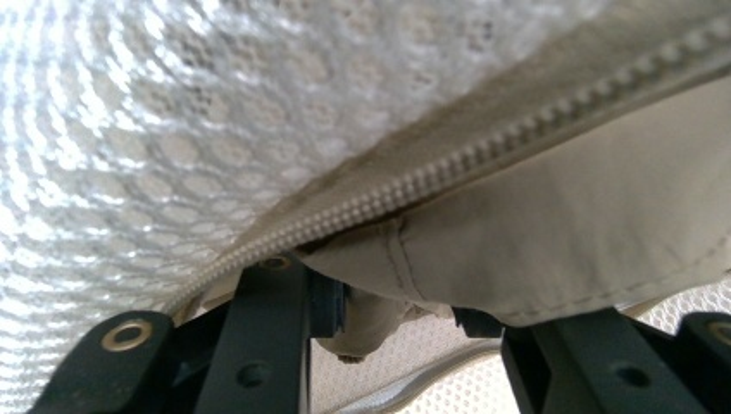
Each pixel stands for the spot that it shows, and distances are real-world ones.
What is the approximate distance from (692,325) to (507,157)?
0.042 metres

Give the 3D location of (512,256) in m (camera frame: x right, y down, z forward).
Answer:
(0.024, 0.008, 0.060)

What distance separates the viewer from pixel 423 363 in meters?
0.158

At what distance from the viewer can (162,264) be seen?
2.72 inches

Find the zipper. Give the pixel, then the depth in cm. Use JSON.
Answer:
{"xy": [483, 159], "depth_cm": 5.5}

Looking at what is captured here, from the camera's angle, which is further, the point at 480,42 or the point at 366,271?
the point at 366,271

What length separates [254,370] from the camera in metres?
0.055

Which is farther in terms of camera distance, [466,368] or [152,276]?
[466,368]

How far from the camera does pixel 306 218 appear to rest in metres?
0.063

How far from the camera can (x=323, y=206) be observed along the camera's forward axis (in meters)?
0.061

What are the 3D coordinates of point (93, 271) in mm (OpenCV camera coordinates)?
(-49, 12, 67)

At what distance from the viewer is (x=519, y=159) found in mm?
58

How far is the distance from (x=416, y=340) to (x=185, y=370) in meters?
0.115

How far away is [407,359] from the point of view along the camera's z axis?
0.158m

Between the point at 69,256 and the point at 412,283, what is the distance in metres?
0.060

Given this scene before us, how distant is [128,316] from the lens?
0.065 metres

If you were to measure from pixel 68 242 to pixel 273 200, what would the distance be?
37 mm

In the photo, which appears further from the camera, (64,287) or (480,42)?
(64,287)
